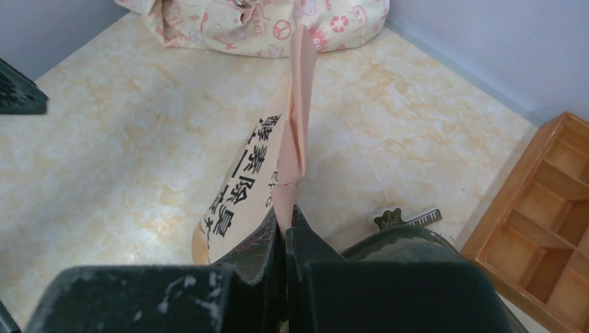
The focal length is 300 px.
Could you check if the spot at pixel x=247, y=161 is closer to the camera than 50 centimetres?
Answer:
yes
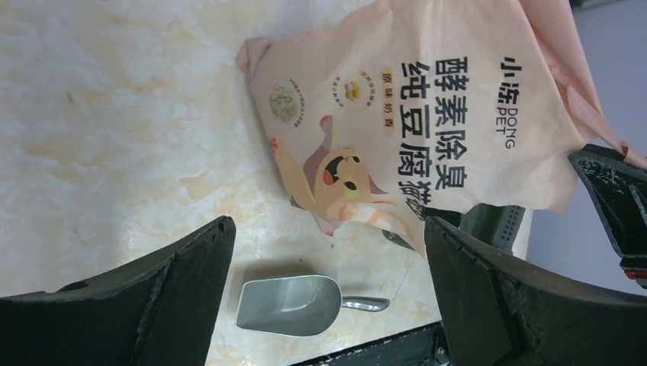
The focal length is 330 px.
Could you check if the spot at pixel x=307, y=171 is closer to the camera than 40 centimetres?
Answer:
yes
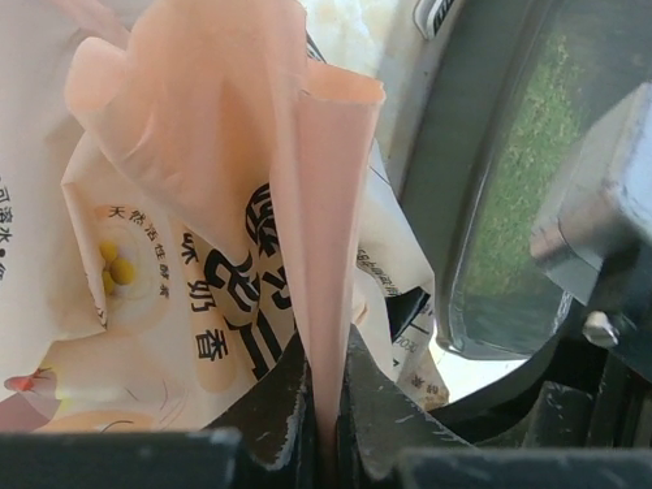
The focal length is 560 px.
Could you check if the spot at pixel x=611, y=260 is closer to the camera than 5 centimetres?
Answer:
no
